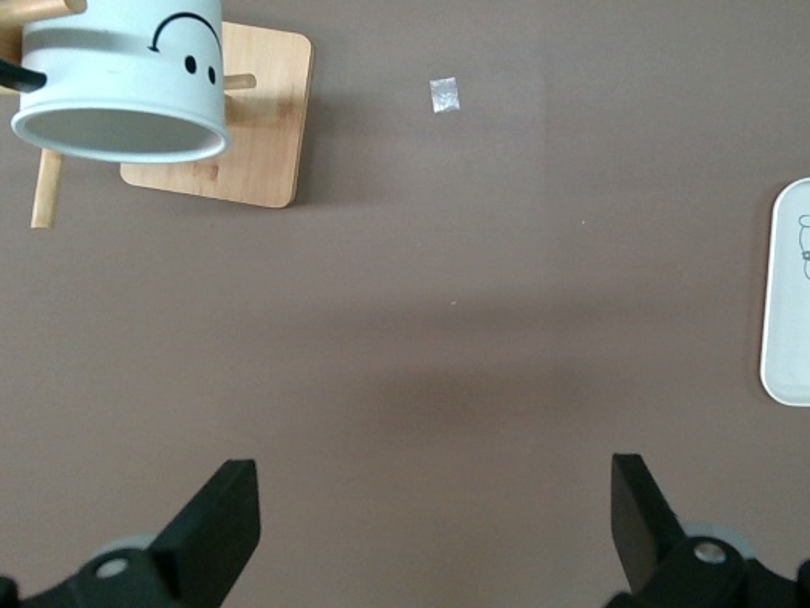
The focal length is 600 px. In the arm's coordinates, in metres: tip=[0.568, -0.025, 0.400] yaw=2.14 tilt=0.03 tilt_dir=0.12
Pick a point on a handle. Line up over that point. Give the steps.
Handle: at (5, 78)
Going straight down, the gripper lands at: (471, 260)
Offset right in the image ≈ -0.189 m
Offset up in the image ≈ 0.124 m
Image right, in the arm's axes = (cos(yaw), sin(yaw)) = (cos(2.14), sin(2.14)) = (-0.539, 0.842)
Image up, in the arm's axes = (-sin(yaw), cos(yaw)) = (-0.842, -0.539)
Move = offset right × image right + offset up × image up = -0.189 × (-0.539, 0.842) + 0.124 × (-0.842, -0.539) = (-0.003, -0.226) m
Target = tip + move = (0.568, -0.025) + (-0.003, -0.226) = (0.565, -0.251) m
Length of the move = √((-0.003)² + (-0.226)²) = 0.226 m
Lined up already (within 0.02 m)? 0.226 ≥ 0.02, so no
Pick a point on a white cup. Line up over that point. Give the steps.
White cup: at (119, 81)
Going straight down, the gripper lands at: (471, 260)
Offset right in the image ≈ -0.152 m
Offset up in the image ≈ 0.126 m
Image right, in the arm's axes = (cos(yaw), sin(yaw)) = (cos(2.14), sin(2.14)) = (-0.539, 0.842)
Image up, in the arm's axes = (-sin(yaw), cos(yaw)) = (-0.842, -0.539)
Move = offset right × image right + offset up × image up = -0.152 × (-0.539, 0.842) + 0.126 × (-0.842, -0.539) = (-0.024, -0.196) m
Target = tip + move = (0.568, -0.025) + (-0.024, -0.196) = (0.544, -0.221) m
Length of the move = √((-0.024)² + (-0.196)²) = 0.197 m
Lined up already (within 0.02 m)? 0.197 ≥ 0.02, so no
